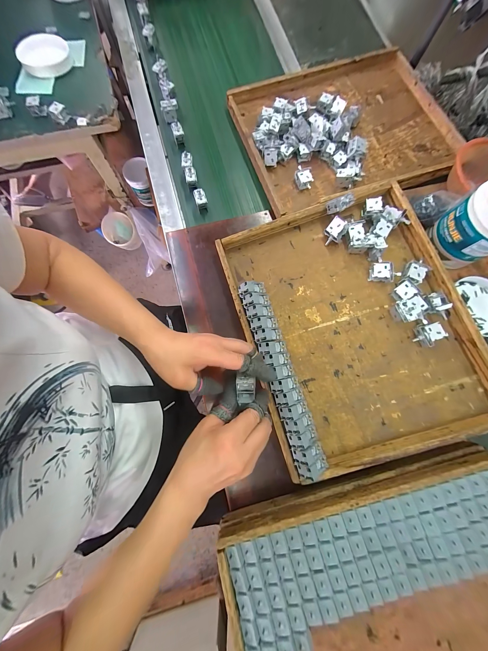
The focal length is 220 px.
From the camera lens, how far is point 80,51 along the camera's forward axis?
576 millimetres

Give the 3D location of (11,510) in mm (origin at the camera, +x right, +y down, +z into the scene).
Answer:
(-169, 135, 160)

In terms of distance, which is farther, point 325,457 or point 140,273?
point 140,273

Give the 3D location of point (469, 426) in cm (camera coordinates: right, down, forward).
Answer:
(38.1, 17.1, 37.3)

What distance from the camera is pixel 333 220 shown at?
17.51 inches

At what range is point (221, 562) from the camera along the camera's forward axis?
33.5 cm

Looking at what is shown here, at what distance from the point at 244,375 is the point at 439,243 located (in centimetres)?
47.7

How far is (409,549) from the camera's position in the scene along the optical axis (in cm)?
33.8

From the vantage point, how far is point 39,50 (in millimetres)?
529

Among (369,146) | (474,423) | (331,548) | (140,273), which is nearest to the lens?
(331,548)

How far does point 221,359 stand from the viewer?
0.865ft

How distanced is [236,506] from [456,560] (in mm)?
347

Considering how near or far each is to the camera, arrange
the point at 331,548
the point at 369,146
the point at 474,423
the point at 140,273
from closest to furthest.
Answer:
the point at 331,548 → the point at 474,423 → the point at 369,146 → the point at 140,273

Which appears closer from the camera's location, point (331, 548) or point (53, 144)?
point (331, 548)

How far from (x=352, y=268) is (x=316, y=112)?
1.358 ft

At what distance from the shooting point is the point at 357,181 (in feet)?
1.660

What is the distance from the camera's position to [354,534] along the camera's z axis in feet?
1.132

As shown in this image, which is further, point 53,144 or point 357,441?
point 53,144

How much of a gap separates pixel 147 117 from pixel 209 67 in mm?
325

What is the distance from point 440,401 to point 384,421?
0.338 feet

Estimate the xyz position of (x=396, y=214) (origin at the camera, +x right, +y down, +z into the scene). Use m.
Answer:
(0.298, -0.217, 0.432)

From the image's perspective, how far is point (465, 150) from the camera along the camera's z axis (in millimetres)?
466

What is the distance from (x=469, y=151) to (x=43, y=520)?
87.2 centimetres
